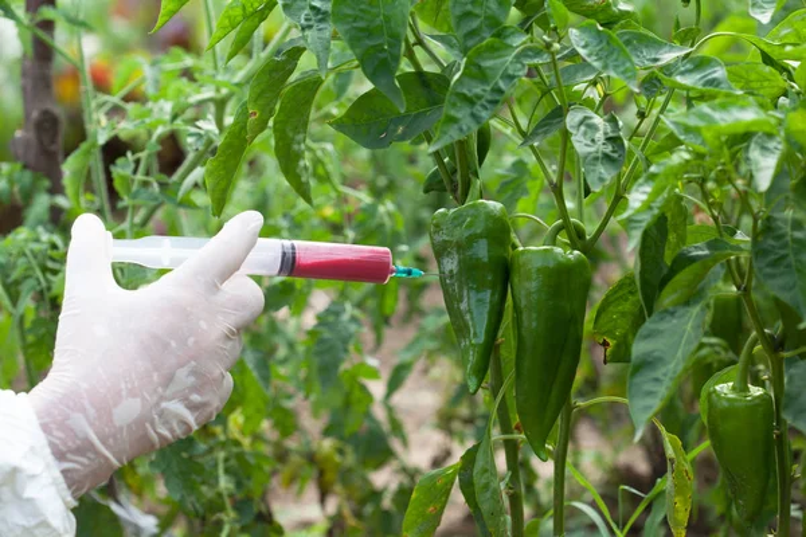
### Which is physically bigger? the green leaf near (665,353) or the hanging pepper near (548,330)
the hanging pepper

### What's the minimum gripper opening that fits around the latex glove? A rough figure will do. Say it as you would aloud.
four inches

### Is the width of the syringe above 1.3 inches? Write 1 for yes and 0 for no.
0

